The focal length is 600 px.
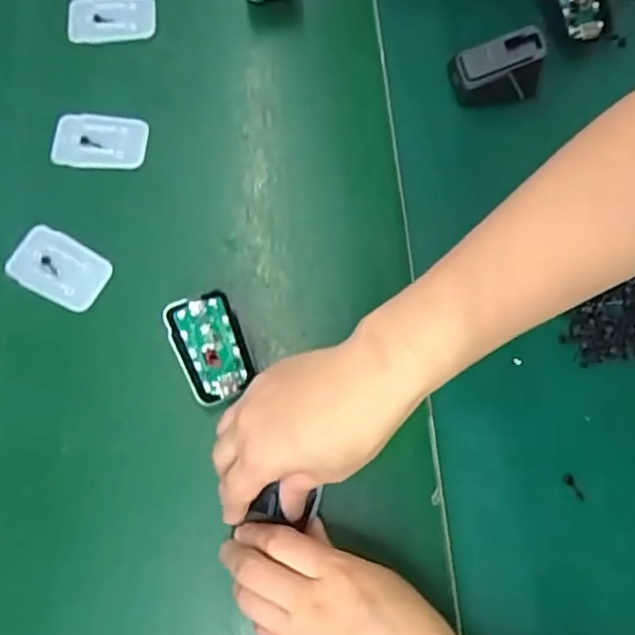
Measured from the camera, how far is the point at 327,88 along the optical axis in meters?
0.495

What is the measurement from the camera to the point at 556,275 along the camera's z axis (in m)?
0.277

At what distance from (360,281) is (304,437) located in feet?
0.582

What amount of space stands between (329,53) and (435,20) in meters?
0.090

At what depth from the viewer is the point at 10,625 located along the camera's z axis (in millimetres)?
427

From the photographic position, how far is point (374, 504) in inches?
15.82

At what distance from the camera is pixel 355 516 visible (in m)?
0.397

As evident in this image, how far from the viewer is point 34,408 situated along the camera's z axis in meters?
0.621

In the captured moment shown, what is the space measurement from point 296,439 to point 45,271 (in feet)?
0.799

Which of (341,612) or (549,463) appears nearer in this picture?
(341,612)

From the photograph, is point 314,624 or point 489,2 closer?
point 314,624

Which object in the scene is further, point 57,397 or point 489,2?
point 57,397

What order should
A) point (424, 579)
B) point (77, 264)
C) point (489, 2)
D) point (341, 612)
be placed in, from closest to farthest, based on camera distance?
point (341, 612) < point (424, 579) < point (77, 264) < point (489, 2)

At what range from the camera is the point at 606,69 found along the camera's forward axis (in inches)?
20.24

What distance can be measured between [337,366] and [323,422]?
2.8 cm

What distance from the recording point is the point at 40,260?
429 mm

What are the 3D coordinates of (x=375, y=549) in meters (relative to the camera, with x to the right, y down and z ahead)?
(0.037, 0.149, 0.388)

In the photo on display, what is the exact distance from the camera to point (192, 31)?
612 mm

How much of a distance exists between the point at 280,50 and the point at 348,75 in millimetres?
62

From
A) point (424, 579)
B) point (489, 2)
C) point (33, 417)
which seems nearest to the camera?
point (424, 579)

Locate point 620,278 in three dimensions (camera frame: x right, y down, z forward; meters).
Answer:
(0.141, -0.018, 0.282)

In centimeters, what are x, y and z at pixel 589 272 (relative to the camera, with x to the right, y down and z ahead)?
(12.5, -2.1, 27.8)

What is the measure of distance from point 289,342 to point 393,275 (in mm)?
97
